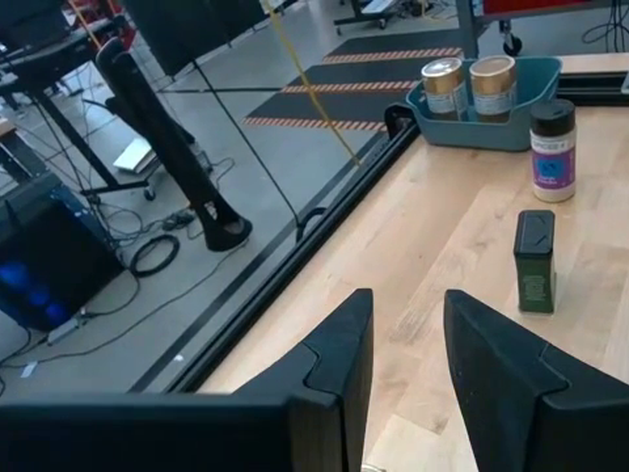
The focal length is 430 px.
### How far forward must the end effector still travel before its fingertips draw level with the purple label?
About 37.1 cm along the axis.

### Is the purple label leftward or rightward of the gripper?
Right, as far as I can tell.

